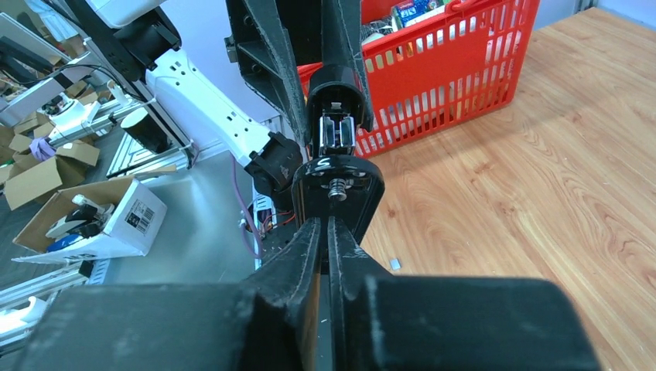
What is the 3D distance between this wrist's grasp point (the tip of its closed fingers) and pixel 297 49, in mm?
115

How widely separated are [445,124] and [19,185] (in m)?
3.041

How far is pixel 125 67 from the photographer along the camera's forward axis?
18.31 inches

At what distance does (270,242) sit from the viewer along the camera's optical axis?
59.1 centimetres

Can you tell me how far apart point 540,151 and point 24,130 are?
3898 mm

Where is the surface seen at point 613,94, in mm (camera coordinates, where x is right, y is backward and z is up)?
(492, -561, 152)

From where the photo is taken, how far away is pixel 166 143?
0.907 meters

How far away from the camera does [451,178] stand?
557 mm

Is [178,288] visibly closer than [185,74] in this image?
Yes

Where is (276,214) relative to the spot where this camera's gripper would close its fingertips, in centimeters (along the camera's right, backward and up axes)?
(-8.5, -47.6, -4.0)

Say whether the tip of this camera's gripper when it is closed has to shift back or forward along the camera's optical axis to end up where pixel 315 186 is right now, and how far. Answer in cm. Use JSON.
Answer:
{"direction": "back", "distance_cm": 1.8}

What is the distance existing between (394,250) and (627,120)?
1.390 feet

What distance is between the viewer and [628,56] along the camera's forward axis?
1.987 feet

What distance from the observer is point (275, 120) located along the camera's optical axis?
33.46 inches

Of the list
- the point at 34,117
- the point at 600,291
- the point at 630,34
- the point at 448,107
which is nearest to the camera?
the point at 600,291

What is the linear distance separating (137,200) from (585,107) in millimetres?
845

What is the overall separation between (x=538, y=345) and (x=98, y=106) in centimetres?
151.8

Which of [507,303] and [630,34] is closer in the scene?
[507,303]

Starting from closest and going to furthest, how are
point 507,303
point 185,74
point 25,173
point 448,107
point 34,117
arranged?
point 507,303
point 185,74
point 448,107
point 25,173
point 34,117

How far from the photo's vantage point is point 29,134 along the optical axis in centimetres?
293.6

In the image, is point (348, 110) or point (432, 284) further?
point (348, 110)

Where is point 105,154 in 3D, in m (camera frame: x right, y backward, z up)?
(-1.851, -2.780, 0.244)

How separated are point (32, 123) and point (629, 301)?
395.3 centimetres

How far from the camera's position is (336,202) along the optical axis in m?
0.134

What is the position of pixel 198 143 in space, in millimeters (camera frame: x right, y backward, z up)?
(-327, -857, 105)

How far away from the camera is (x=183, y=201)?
753 mm

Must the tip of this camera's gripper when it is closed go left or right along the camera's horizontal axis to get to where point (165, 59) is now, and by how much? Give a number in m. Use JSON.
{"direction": "left", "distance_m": 0.223}
